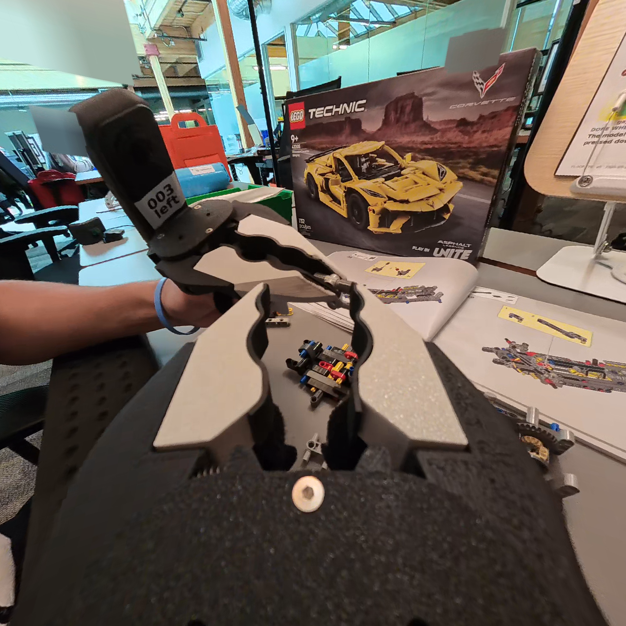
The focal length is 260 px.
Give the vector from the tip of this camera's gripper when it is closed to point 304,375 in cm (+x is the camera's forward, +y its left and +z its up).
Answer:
(11.9, 0.8, -7.9)

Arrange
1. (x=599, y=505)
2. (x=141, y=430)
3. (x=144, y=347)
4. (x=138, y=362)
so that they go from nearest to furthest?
(x=141, y=430), (x=599, y=505), (x=138, y=362), (x=144, y=347)

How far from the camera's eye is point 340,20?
4416mm

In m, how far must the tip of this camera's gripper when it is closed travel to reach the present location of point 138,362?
0.251

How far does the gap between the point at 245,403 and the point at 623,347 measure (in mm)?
386

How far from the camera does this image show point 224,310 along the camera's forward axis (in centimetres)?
19.9

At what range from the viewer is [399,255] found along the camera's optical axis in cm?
49.6

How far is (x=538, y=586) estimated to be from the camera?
0.129 feet

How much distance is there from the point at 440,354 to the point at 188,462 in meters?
0.078

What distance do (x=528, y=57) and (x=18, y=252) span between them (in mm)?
1422

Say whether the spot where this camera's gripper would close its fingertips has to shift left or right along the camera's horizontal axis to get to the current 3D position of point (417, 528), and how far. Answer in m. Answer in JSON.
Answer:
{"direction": "right", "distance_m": 0.019}

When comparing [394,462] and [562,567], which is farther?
[394,462]

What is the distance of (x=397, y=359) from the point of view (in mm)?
85

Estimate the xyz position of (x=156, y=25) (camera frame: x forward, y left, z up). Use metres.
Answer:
(4.910, 2.922, 5.372)

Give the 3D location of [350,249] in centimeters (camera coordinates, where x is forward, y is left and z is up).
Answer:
(55.3, -7.9, 13.4)

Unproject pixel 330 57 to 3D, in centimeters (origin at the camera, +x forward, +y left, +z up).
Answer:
(440.0, -28.7, 427.9)

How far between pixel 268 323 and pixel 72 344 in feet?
0.727

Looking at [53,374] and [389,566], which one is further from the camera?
[53,374]

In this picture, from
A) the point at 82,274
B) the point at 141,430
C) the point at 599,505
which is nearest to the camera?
the point at 141,430

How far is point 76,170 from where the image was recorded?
277.6cm

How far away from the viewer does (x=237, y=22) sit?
189.46 inches

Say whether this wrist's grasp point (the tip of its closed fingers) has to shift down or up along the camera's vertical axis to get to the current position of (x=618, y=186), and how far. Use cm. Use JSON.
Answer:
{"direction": "up", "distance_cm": 11.9}

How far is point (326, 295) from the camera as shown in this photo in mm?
153

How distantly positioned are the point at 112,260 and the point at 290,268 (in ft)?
2.159

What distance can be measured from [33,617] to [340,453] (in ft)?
0.623

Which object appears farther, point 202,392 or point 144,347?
point 144,347

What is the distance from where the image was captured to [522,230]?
2.042m
